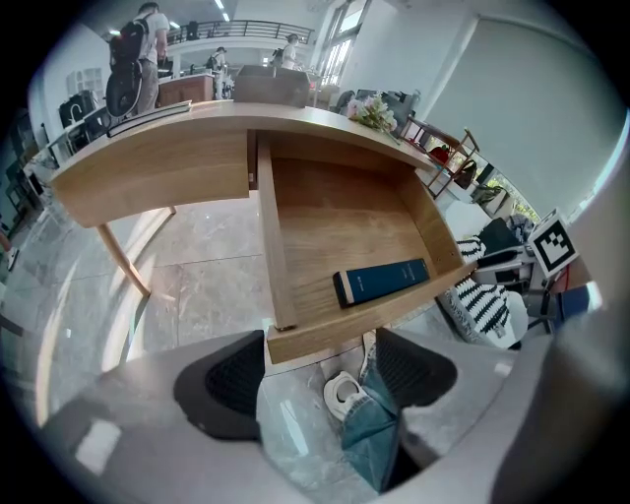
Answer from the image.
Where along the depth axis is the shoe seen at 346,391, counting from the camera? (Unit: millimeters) 315 millimetres
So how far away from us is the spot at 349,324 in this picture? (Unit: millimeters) 106 millimetres
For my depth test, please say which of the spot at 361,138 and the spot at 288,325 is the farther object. The spot at 361,138
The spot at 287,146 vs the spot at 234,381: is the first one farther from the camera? Yes
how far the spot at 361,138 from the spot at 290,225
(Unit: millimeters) 157 millimetres
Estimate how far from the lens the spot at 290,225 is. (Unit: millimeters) 200 millimetres
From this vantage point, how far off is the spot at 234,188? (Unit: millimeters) 204 millimetres
